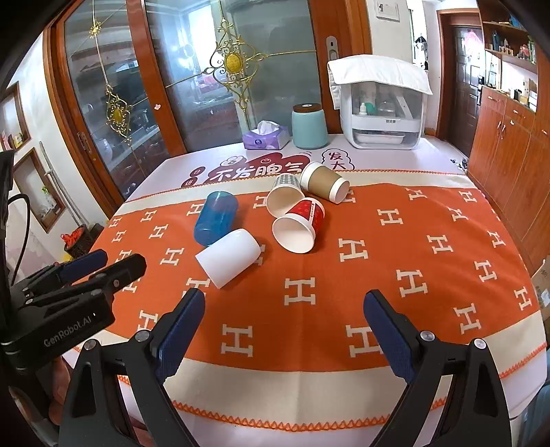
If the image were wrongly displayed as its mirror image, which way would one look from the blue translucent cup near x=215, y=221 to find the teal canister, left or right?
Left.
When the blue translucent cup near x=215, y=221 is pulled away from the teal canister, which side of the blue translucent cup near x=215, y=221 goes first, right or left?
Left.
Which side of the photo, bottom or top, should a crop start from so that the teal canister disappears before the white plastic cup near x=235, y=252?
Top.
